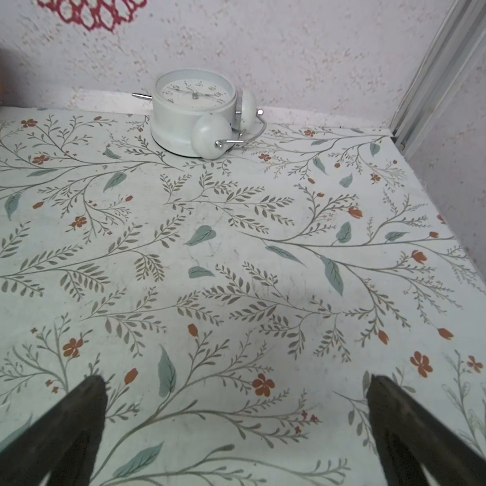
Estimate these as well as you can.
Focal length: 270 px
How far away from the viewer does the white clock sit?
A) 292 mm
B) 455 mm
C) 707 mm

A

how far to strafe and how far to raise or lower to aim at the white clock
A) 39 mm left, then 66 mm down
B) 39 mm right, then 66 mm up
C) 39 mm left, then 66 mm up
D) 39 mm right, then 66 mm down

C

